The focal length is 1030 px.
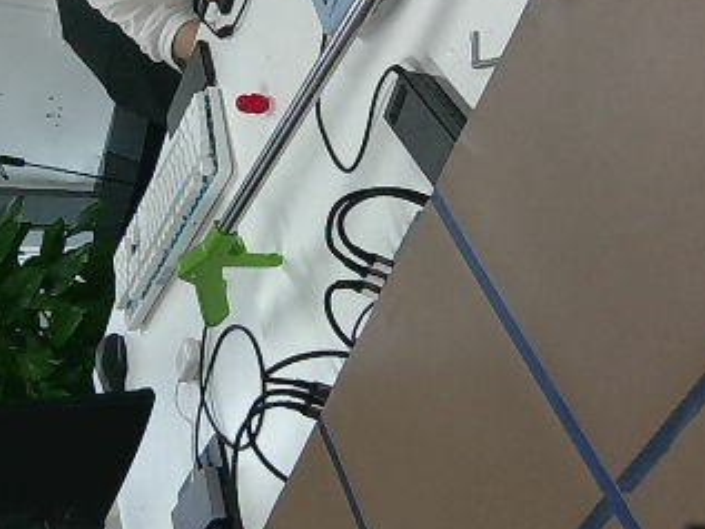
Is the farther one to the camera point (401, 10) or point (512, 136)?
point (401, 10)

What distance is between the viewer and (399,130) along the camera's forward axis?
827 millimetres

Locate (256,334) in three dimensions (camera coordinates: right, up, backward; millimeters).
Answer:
(-106, -77, -1153)

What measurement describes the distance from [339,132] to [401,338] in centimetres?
30.8

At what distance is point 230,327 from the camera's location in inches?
47.83

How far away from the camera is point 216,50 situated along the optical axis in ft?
4.185

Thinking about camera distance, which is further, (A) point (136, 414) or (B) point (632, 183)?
(A) point (136, 414)

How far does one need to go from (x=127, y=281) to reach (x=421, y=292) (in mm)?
896

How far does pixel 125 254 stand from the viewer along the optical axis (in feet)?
5.082

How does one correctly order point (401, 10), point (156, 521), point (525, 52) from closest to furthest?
point (525, 52) < point (401, 10) < point (156, 521)

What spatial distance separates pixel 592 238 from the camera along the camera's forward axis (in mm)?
564

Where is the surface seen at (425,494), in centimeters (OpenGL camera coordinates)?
(4.8, -15.2, -70.8)

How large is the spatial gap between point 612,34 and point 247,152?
669mm

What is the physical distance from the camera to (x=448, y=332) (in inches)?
26.92

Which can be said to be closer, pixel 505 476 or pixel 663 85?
pixel 663 85

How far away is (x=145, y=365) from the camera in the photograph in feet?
4.924

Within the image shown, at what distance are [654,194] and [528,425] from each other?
162mm

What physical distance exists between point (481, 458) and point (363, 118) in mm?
385

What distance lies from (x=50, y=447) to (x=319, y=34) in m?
0.488

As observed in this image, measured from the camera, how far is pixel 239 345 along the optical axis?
47.03 inches

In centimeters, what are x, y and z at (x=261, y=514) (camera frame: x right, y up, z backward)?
(-9.4, -25.5, -107.7)

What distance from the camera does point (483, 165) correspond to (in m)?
0.648

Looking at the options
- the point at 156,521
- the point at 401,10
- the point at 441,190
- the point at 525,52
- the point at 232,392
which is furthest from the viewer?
the point at 156,521
